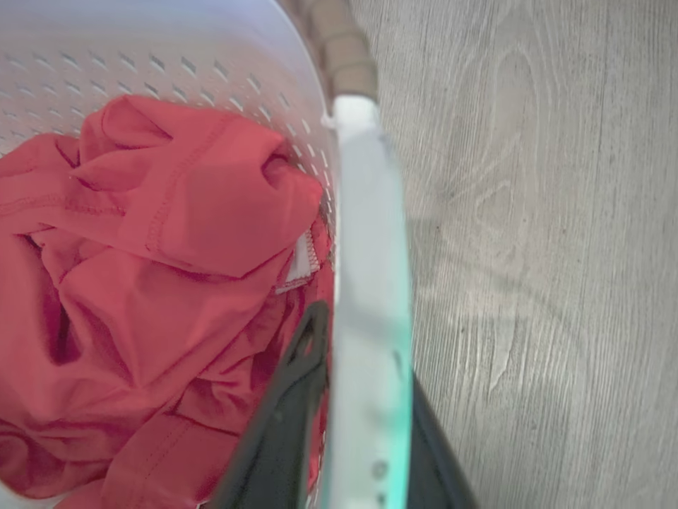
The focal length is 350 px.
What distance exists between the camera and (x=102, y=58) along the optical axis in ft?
0.42

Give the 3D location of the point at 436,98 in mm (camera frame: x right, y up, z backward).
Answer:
(77, 125, -276)

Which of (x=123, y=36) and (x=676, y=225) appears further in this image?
(x=676, y=225)

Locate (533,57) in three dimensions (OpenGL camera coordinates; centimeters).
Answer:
(15.5, 15.7, -27.1)

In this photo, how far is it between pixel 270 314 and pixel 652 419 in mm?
289

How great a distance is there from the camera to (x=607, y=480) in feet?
0.80

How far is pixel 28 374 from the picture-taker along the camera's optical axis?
0.454 feet

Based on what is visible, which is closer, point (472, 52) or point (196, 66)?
point (196, 66)

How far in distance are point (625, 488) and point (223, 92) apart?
0.36 meters

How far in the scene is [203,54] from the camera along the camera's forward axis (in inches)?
4.65

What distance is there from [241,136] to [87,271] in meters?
0.09

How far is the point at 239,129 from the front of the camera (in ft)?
0.39

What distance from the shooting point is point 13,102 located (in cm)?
14.8

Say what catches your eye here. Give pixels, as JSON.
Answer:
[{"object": "strap", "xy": [347, 52]}]

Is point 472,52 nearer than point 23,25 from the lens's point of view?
No

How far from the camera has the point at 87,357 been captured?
14.1 cm

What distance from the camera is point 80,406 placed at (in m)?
0.14

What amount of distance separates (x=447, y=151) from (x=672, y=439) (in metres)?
0.27
